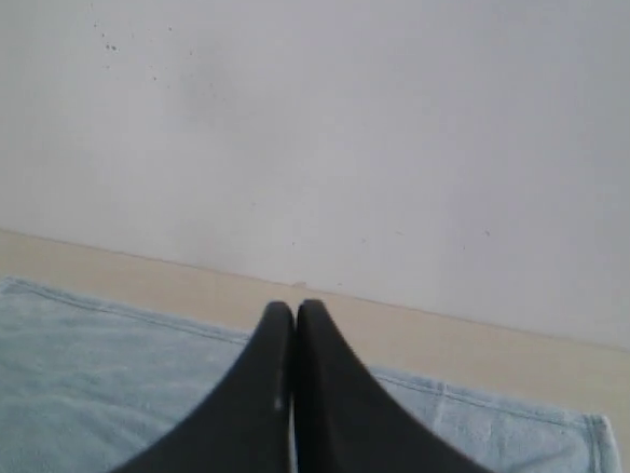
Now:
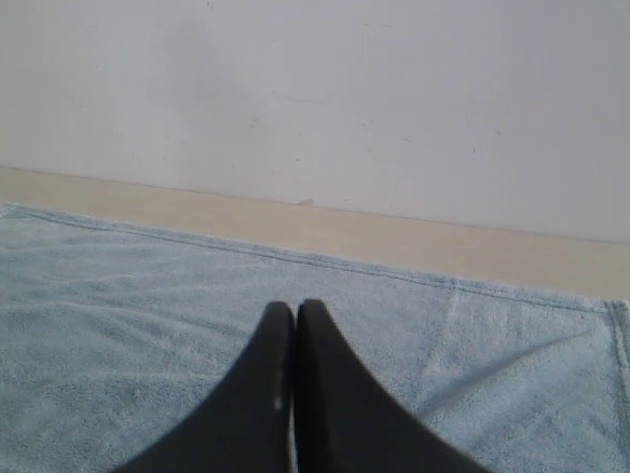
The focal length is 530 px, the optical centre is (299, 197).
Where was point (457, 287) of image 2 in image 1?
[444, 394]
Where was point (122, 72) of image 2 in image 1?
[128, 153]
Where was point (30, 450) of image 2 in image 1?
out of view
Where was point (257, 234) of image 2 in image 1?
[250, 322]
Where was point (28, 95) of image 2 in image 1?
[35, 167]
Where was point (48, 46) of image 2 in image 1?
[57, 124]
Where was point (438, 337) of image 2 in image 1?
hidden
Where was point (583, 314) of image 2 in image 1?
[563, 430]
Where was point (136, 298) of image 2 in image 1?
[129, 394]
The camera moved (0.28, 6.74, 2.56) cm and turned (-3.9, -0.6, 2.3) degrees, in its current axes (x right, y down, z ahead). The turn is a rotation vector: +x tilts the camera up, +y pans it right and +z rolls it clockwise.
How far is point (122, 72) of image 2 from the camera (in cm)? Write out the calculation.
In image 1: (128, 153)
Lens distortion: small
Without the rotation = (128, 153) rotated by (3.9, 0.6, -2.3) degrees = (130, 123)
Disparity in y = 123 - 72 = 51 px
Pixels from centre = 123 - 197 = -74 px
Depth = (focal length * move down - pixels from centre * move ahead) / disparity = (530 * 6.74 - (-74) * 2.56) / 51 = (3572.2 - (-189.44)) / 51 = 3761.64 / 51 = 73.8 cm
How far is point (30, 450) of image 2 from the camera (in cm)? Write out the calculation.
In image 1: out of view, so can't triangulate
Depth ~ 35.6 cm
